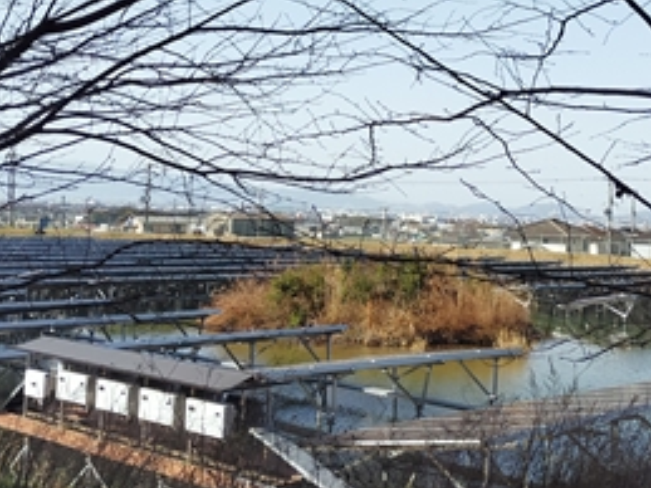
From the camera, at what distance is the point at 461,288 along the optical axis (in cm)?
1297

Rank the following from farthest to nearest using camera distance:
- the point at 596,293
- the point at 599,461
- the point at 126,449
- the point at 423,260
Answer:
1. the point at 126,449
2. the point at 599,461
3. the point at 596,293
4. the point at 423,260

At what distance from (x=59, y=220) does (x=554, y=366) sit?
462 cm

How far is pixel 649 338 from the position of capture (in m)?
2.71

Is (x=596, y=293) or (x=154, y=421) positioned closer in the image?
(x=596, y=293)

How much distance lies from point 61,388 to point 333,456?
2652 millimetres

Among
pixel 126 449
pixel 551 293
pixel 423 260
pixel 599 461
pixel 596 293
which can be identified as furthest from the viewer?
pixel 126 449

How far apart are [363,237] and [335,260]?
0.41ft

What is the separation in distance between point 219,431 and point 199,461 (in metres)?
0.68

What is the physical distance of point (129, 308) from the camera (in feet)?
9.82

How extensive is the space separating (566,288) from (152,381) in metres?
5.34

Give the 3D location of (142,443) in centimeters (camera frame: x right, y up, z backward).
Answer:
(-93, -101, -687)

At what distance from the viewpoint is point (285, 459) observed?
20.9ft

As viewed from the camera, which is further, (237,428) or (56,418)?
(56,418)

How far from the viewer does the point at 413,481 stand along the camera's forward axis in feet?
19.0

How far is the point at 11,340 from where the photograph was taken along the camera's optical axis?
12441 millimetres

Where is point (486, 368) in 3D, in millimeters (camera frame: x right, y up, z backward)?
(1484, -1139, -12278)

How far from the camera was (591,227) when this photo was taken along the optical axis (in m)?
2.69

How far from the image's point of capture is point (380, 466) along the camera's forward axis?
6.21 metres

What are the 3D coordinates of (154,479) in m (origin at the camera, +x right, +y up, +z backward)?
(-0.78, -1.07, -6.17)

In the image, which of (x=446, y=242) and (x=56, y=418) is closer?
(x=446, y=242)

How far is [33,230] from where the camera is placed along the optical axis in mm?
2643

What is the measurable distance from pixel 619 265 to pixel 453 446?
2.95m
